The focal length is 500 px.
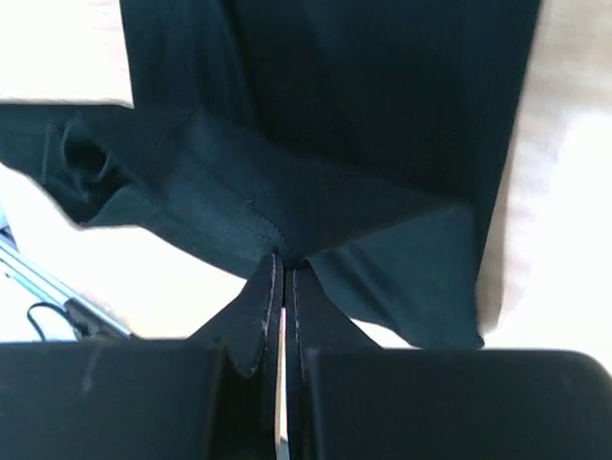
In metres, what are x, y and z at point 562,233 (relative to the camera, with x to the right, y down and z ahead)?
(0.105, 0.001, 0.206)

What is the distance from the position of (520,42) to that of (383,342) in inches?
6.97

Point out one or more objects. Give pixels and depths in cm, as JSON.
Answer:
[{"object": "cloth", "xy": [268, 213], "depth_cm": 16.8}]

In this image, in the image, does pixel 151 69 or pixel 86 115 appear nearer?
pixel 86 115

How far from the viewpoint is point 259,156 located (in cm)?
19.0

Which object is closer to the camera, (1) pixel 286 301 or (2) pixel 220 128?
(1) pixel 286 301

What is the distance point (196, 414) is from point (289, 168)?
0.16 m

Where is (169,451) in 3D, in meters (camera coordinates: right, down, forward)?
(-0.008, 0.014, 0.031)

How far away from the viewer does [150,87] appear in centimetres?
31.6

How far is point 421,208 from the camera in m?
0.19

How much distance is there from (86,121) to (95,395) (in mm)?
209

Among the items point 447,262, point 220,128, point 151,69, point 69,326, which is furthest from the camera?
point 69,326

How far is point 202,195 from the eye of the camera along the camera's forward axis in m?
0.18

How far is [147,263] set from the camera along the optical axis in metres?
0.45

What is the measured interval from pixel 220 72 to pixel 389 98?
0.340 ft

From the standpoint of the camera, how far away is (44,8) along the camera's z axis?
0.37 metres

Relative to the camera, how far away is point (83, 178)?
221 millimetres

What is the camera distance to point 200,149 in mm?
196
